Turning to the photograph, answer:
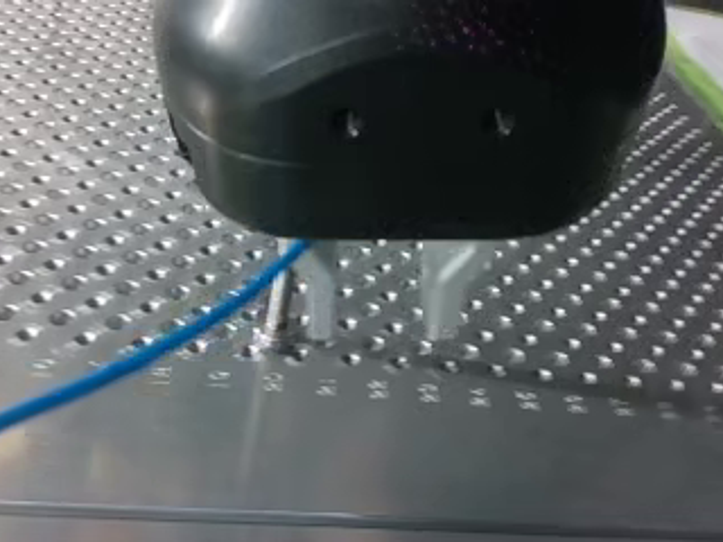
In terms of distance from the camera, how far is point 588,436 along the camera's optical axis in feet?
0.86

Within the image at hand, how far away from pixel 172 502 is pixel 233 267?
0.386 feet

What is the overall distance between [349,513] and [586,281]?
186 millimetres

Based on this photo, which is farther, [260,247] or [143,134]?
[143,134]

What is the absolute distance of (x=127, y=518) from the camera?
197 mm

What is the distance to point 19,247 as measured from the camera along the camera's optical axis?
0.909 ft

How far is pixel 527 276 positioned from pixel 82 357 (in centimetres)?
20.5

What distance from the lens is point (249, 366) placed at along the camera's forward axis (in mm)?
253

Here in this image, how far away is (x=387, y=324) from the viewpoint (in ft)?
0.94

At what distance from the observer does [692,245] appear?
0.39m

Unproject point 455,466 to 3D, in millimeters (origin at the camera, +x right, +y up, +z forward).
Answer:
(32, -68, 238)

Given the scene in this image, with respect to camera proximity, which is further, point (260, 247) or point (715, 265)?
point (715, 265)

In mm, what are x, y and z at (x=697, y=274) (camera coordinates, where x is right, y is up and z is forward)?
(175, -2, 368)

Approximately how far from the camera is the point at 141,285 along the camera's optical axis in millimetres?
275

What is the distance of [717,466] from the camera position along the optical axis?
26.4 centimetres

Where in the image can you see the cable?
(73, 391)

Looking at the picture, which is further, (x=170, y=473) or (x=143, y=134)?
(x=143, y=134)

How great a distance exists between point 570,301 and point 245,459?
181 mm

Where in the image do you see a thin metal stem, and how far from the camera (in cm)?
(281, 317), 25.9 cm
